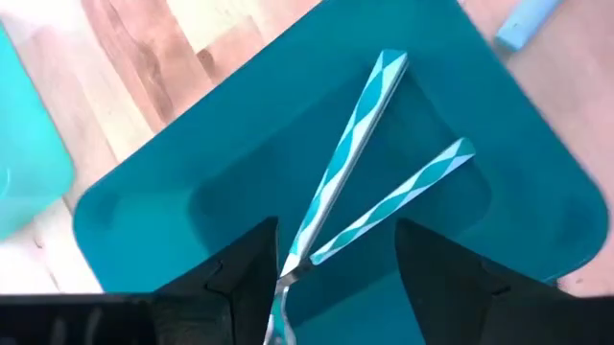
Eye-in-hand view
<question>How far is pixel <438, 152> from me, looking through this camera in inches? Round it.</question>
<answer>~7 inches.</answer>
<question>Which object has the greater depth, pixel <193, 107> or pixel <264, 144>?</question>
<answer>Pixel <264, 144>.</answer>
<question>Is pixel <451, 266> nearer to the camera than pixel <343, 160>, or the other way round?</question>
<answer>Pixel <451, 266>.</answer>
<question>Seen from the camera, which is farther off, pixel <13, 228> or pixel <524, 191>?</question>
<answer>Pixel <13, 228>.</answer>
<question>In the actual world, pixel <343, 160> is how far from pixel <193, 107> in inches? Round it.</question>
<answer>~3 inches.</answer>
